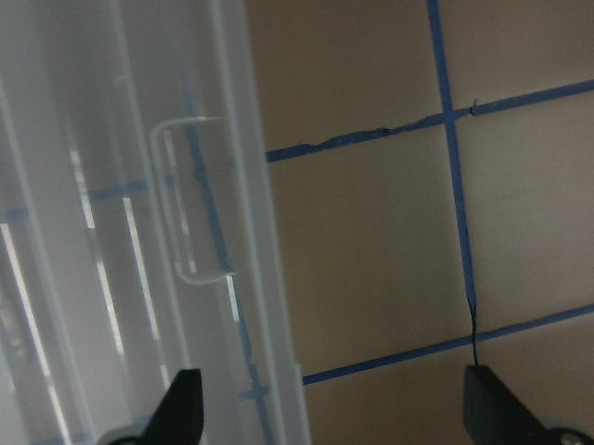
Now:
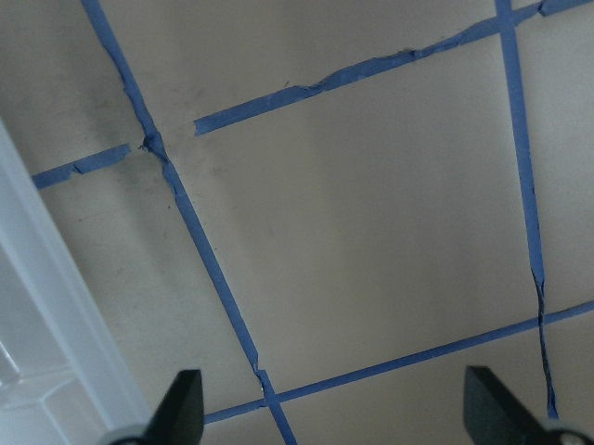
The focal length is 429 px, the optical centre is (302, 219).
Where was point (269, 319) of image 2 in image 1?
[265, 319]
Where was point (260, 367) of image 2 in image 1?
[252, 361]
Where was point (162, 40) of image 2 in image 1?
[218, 104]
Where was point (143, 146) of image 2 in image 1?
[192, 174]
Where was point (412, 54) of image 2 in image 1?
[386, 131]
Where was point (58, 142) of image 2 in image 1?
[129, 165]
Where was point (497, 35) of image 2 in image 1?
[443, 125]
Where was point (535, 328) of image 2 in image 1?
[470, 344]
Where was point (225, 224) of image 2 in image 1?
[242, 239]
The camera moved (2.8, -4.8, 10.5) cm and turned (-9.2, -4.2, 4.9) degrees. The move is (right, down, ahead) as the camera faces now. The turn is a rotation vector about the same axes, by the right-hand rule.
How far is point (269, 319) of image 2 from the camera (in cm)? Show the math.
Same point in image 1: (265, 319)
Lens distortion: small
With the camera's turn undone = (265, 319) rotated by (9.2, 4.2, -4.9) degrees = (303, 250)
Disparity in y = 250 - 319 = -69 px
Pixels from centre = 250 - 219 = 31 px
Depth = (focal length * move down - pixels from centre * move ahead) / disparity = (429 * (-4.8) - 31 * 10.5) / (-69) = (-2059.2 - 325.5) / (-69) = -2384.7 / (-69) = 34.6 cm
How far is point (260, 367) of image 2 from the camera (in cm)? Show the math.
Same point in image 1: (252, 361)
Lens distortion: small
With the camera's turn undone = (252, 361) rotated by (9.2, 4.2, -4.9) degrees = (294, 290)
Disparity in y = 290 - 367 = -77 px
Pixels from centre = 290 - 219 = 71 px
Depth = (focal length * move down - pixels from centre * move ahead) / disparity = (429 * (-4.8) - 71 * 10.5) / (-77) = (-2059.2 - 745.5) / (-77) = -2804.7 / (-77) = 36.4 cm
